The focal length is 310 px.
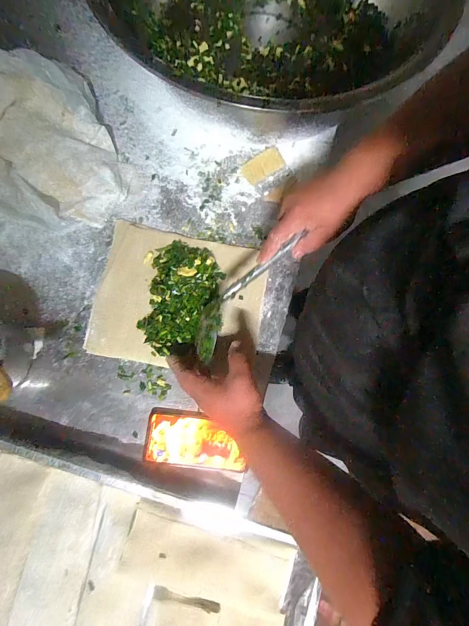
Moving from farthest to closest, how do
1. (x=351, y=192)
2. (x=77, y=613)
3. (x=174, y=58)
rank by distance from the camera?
(x=174, y=58) → (x=77, y=613) → (x=351, y=192)

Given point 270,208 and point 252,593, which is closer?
point 252,593

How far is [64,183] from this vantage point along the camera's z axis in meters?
0.516

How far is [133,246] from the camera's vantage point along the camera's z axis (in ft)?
1.725

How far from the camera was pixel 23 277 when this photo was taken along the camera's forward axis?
19.93 inches

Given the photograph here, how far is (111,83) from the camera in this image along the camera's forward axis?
58.5 centimetres

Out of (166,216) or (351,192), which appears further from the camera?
(166,216)

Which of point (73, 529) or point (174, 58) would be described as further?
point (174, 58)

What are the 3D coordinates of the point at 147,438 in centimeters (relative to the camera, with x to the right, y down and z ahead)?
(-13.3, 19.2, 47.1)

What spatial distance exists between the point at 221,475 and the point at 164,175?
1.683 ft

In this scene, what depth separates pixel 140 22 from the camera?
0.570 m

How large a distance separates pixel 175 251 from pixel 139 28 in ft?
1.424

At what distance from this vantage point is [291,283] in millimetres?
535

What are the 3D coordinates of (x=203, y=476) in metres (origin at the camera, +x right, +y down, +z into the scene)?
(-0.047, 0.244, 0.459)

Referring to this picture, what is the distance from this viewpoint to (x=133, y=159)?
0.558 metres

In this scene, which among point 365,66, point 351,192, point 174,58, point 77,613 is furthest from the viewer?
point 174,58

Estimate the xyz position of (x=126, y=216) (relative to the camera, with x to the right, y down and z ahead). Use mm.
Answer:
(-190, -169, 538)

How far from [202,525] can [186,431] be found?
0.127m

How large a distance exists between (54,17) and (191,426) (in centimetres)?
79.8

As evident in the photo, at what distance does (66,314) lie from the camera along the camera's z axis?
0.504 m

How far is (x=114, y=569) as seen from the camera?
1.363ft

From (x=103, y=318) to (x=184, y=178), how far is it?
0.286 m

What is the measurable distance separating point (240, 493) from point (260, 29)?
2.839 ft
